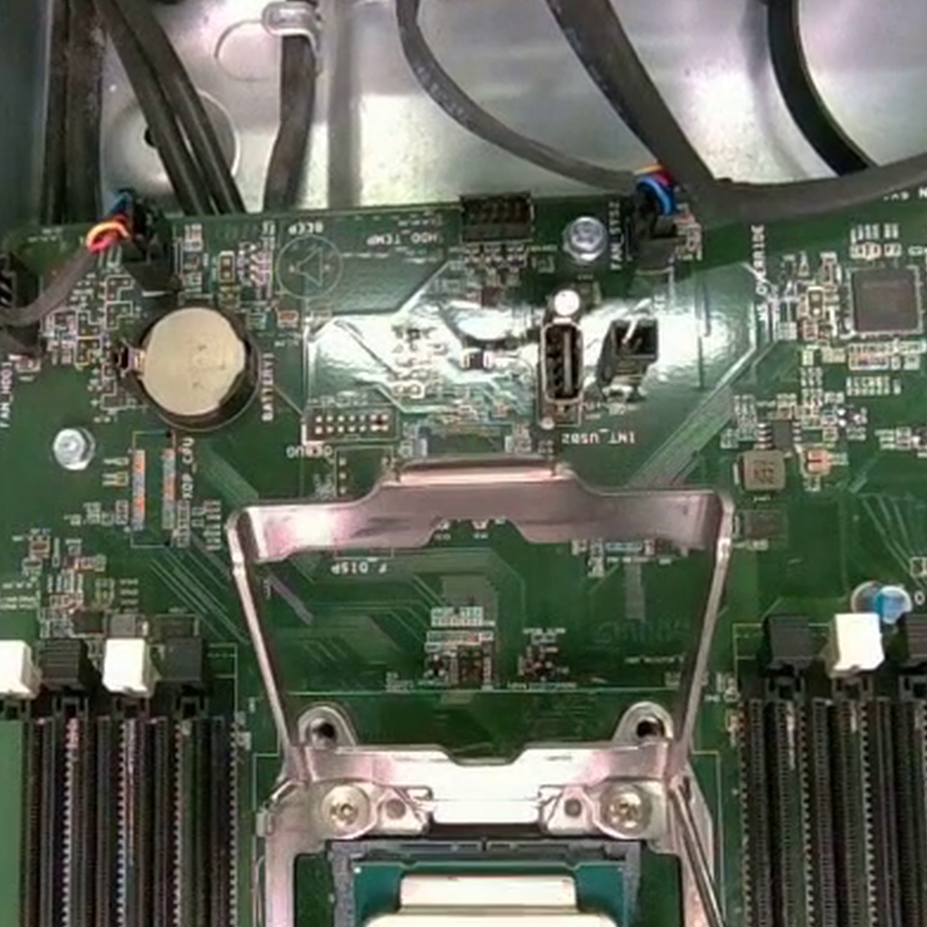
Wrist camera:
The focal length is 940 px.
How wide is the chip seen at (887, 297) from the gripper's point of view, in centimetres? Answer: 1 cm
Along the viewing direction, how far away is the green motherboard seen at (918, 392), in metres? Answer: 0.16 m
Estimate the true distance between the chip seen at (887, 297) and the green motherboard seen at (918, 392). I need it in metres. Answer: 0.02 m
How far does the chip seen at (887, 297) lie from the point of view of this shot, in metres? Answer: 0.16 m
